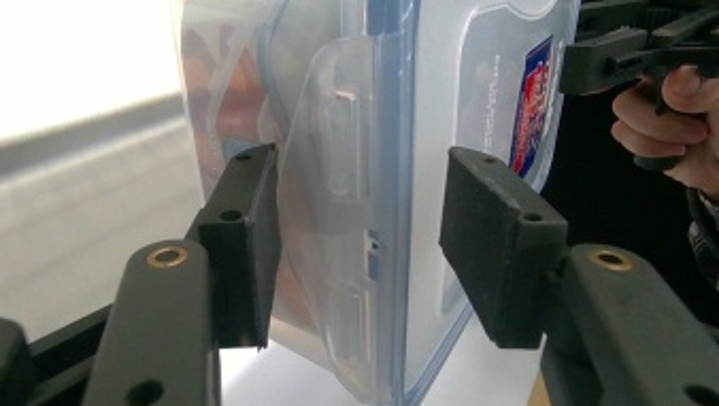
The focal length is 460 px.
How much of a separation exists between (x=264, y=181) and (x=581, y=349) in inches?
2.61

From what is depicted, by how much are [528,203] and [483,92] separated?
0.087m

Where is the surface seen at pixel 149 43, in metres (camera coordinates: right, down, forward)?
(-0.211, -0.160, 0.448)

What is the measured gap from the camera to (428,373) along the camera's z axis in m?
0.171

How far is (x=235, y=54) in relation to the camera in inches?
5.22

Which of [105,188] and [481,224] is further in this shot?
[105,188]

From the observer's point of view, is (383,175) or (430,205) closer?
(383,175)

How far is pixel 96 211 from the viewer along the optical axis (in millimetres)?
324

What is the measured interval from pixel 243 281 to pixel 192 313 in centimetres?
2.0

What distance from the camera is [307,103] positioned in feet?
0.384

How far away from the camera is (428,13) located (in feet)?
0.342

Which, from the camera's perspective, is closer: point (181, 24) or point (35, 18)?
point (181, 24)

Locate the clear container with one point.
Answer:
[413,100]

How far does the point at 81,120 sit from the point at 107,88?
49mm

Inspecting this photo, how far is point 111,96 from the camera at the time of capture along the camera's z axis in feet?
1.318

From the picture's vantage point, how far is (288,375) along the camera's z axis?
1.082ft

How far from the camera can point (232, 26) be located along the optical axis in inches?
5.08

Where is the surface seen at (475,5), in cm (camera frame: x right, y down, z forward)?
(3.3, -5.7, 13.4)
